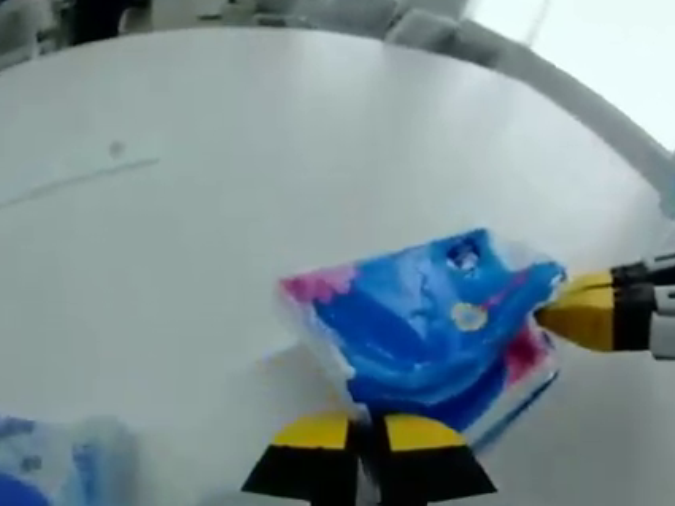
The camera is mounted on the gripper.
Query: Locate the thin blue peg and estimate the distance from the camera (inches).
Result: No thin blue peg visible
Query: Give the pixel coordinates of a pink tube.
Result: Not visible
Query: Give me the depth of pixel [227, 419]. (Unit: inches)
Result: About 5.3 in
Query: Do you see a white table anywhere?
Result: Yep
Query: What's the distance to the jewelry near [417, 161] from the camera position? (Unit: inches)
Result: No jewelry visible
